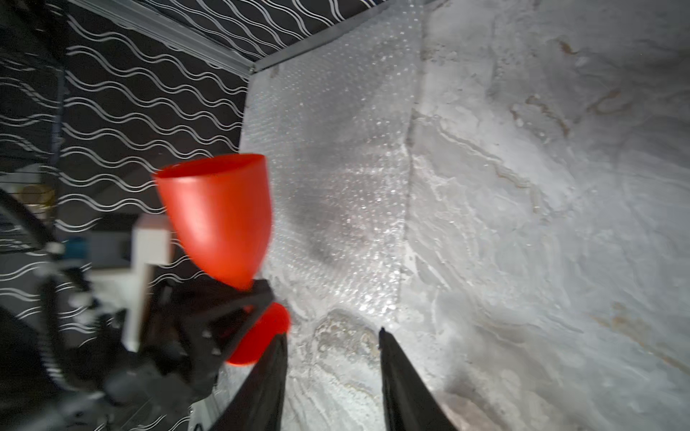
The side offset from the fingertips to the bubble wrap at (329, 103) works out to 0.4in left.
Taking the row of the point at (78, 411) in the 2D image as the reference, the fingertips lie above it.
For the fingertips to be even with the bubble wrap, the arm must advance 11.2in.
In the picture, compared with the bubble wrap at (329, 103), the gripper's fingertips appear lower.
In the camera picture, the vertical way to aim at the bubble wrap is up.
